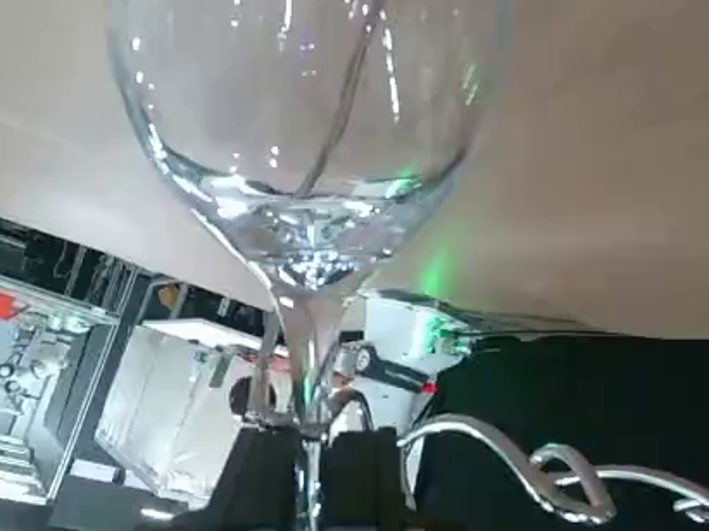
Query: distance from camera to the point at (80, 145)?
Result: 832 millimetres
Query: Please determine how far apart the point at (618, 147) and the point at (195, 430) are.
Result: 3829 millimetres
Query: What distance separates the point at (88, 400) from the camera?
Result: 4954 millimetres
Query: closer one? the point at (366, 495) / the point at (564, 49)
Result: the point at (366, 495)
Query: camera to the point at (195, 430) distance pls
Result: 3985 millimetres
